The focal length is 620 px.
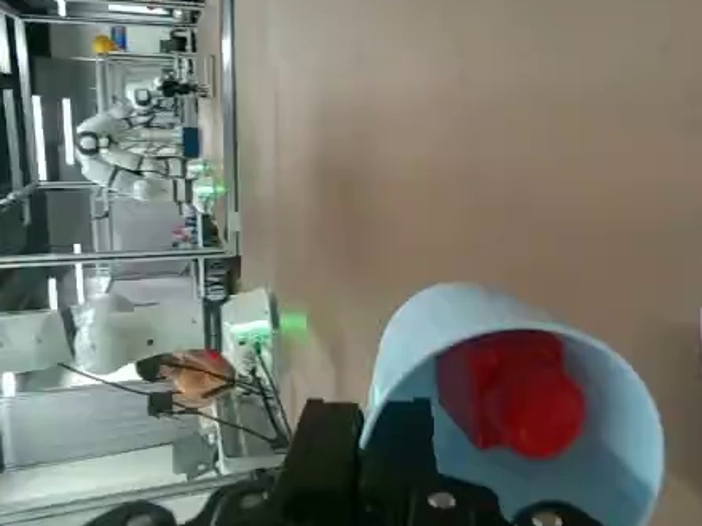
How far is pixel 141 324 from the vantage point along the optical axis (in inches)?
48.50

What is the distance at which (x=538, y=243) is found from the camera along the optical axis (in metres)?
0.340

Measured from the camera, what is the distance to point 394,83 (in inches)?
21.86

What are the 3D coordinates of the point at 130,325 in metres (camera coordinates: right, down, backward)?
(-0.419, 0.119, -1.223)

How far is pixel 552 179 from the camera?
1.057 ft

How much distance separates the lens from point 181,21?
4326mm

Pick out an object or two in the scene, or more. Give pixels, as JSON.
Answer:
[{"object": "light-blue plastic cup", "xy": [532, 405]}]

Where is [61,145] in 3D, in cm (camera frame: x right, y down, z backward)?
(-239.0, -97.9, -529.2)

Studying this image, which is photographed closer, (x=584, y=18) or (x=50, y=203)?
(x=584, y=18)

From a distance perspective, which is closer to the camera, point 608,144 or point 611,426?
point 611,426

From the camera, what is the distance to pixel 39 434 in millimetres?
4812

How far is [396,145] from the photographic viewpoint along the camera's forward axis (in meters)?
0.561

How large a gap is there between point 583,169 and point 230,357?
1109 mm

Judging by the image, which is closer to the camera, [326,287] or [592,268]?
[592,268]

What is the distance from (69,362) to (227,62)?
1292 mm

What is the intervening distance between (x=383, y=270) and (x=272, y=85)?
0.766 m

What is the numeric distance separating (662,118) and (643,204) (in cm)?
3.8

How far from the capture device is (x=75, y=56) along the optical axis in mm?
5120
